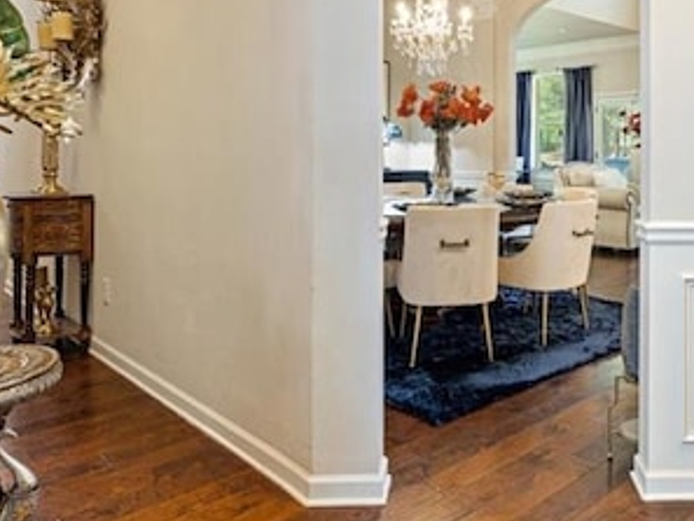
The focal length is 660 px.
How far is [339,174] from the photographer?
2.24 m

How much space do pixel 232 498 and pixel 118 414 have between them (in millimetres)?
1046

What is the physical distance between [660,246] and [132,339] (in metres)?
2.74

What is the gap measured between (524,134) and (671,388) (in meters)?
10.9

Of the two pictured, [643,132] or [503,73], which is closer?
[643,132]

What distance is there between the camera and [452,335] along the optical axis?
4074 mm

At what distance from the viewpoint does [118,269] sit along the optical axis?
3967 mm

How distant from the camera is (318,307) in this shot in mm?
2335

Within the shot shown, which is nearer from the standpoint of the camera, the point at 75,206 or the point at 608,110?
the point at 75,206

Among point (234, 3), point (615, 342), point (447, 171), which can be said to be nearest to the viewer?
point (234, 3)

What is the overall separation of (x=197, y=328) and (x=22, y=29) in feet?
5.58

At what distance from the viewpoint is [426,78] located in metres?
8.21

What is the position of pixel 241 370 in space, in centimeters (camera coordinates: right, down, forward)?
(-38, 41, 282)

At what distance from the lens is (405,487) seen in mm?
2433

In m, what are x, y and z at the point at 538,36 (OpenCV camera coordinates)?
(3.42, -4.04, 11.05)

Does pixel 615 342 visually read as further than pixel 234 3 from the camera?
Yes

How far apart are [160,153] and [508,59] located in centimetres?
466

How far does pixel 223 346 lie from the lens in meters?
2.96

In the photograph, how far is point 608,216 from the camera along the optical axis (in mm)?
6511

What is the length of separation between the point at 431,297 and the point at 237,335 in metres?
1.09

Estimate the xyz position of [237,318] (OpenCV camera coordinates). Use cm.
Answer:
(-40, 21, 284)

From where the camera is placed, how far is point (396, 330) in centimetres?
430

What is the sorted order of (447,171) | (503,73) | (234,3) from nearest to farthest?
1. (234,3)
2. (447,171)
3. (503,73)
